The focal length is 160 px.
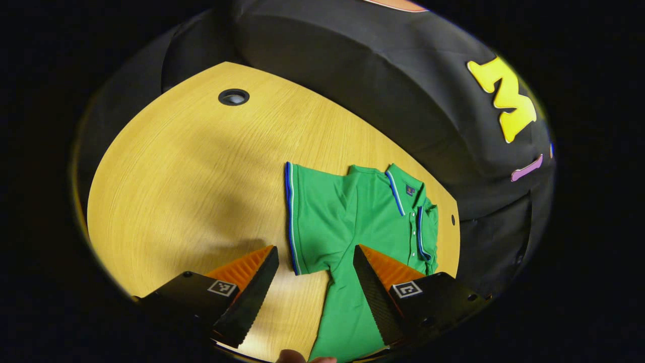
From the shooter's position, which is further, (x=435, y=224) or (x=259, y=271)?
(x=435, y=224)

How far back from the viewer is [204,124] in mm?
161

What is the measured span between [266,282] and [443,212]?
0.57 m

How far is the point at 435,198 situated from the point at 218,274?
0.56 m

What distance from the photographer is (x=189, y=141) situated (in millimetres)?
143

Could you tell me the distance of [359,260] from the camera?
130 mm

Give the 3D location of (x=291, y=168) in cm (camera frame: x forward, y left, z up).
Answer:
(19.8, 3.7, 2.2)

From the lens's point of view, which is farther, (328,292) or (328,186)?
(328,186)

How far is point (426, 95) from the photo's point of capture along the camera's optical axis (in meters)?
0.24

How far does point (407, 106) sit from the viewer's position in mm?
281

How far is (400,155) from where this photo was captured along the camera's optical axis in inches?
15.25

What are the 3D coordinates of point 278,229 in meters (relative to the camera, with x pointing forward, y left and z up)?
(0.167, 0.047, -0.058)

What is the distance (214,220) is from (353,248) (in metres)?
0.17

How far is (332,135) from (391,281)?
10.27 inches

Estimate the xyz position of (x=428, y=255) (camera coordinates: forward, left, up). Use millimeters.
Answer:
(259, -231, -176)

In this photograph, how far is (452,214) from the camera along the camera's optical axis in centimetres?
49.6

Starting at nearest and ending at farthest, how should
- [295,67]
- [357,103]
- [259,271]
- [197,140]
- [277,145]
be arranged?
[259,271] → [197,140] → [277,145] → [295,67] → [357,103]

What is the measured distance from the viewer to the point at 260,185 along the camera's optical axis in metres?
0.18

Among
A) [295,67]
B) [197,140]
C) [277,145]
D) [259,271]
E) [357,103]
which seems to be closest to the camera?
[259,271]

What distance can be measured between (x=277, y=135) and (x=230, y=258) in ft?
0.62

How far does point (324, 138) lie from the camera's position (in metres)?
0.26

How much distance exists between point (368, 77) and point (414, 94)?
10.4 cm

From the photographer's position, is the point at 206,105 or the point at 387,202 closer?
the point at 206,105
